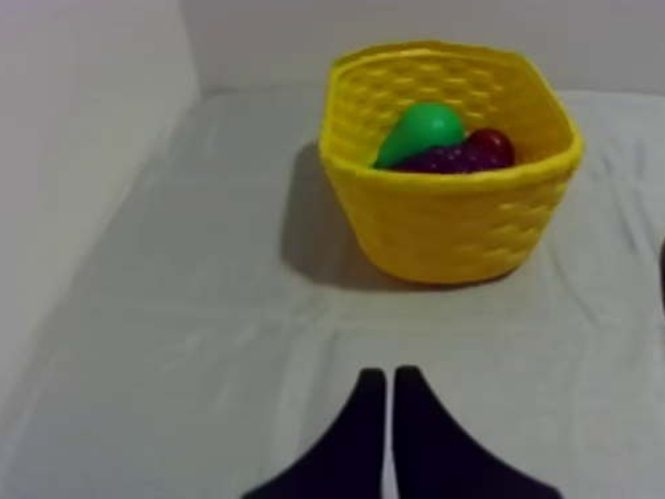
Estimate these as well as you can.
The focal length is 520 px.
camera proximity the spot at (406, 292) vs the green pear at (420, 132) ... the spot at (406, 292)
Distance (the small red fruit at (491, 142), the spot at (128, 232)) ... 37.9 centimeters
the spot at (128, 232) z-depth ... 52.1 centimeters
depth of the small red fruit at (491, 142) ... 43.9 centimeters
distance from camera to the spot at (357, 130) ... 48.0 centimeters
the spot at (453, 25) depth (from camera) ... 61.0 centimeters
